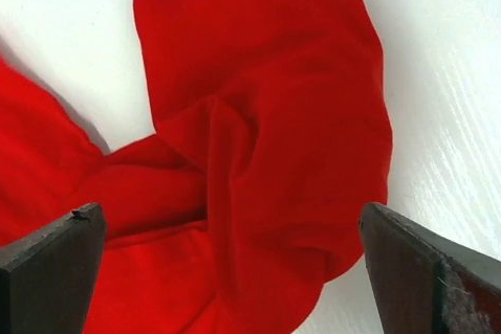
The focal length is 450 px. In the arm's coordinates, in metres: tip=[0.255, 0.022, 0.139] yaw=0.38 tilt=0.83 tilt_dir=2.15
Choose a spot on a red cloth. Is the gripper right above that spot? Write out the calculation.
Red cloth: pixel (234, 195)
Spot straight below the gripper: (263, 188)
Error right in the image ≈ -0.013 m
Error up in the image ≈ -0.003 m
Image right, in the arm's axes = (cos(yaw), sin(yaw)) = (cos(0.38), sin(0.38)) = (0.929, 0.371)
Image up, in the arm's axes = (-sin(yaw), cos(yaw)) = (-0.371, 0.929)
Move = error right · image right + error up · image up = -0.013 · (0.929, 0.371) + (-0.003) · (-0.371, 0.929) = (-0.011, -0.008) m
New position = tip + move = (0.255, 0.022) + (-0.011, -0.008) = (0.244, 0.014) m
Distance to move = √((-0.011)² + (-0.008)²) = 0.014 m
Lined up (within 0.02 m)? 0.014 < 0.02, so yes
